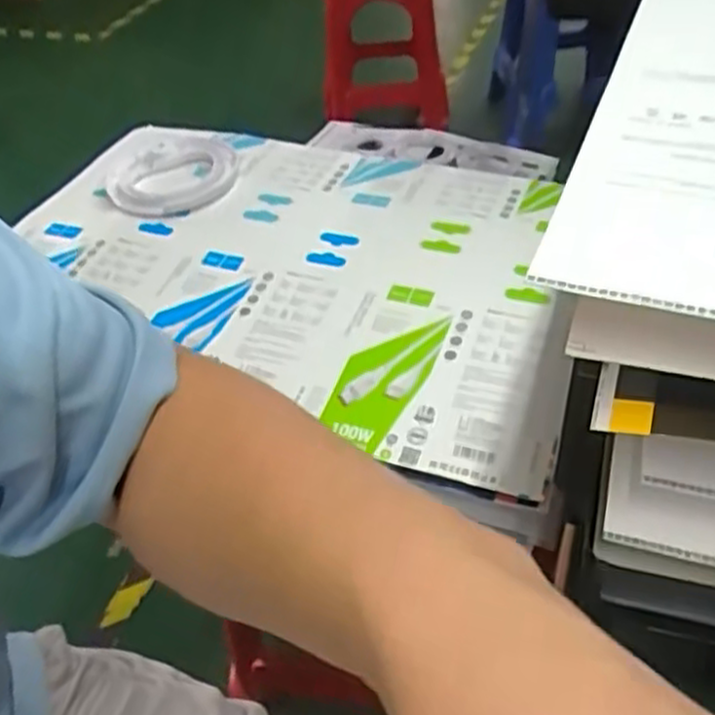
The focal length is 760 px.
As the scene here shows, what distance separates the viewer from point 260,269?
0.667 meters

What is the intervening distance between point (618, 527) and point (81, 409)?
20.7cm

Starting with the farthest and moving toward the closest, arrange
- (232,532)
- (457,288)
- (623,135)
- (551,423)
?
(457,288) → (551,423) → (623,135) → (232,532)

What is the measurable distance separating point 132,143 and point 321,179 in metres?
0.218

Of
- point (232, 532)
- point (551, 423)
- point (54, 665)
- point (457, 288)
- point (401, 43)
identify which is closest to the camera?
point (232, 532)

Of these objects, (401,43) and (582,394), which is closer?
(582,394)

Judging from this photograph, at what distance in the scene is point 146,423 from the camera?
315 mm

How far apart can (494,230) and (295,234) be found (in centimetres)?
18.1

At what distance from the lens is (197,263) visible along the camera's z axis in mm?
690

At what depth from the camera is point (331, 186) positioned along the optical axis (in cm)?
74.9

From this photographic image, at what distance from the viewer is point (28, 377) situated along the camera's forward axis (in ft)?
0.892

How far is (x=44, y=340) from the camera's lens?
0.280m

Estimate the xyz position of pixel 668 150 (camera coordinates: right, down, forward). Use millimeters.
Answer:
(118, -78, 287)

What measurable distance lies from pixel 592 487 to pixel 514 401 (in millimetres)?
267

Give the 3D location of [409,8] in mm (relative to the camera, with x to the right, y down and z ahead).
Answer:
(132, -886, 1931)

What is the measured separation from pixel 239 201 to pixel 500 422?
362 millimetres

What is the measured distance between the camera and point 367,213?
717 mm

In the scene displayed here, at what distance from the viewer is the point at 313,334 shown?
61.9 cm

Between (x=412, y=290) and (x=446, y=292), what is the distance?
2.9 cm

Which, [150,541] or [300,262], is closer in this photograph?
[150,541]

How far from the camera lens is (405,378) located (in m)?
0.575

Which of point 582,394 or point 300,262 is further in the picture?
point 300,262

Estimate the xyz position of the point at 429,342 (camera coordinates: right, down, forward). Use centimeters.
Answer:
(5.6, -1.2, 59.3)
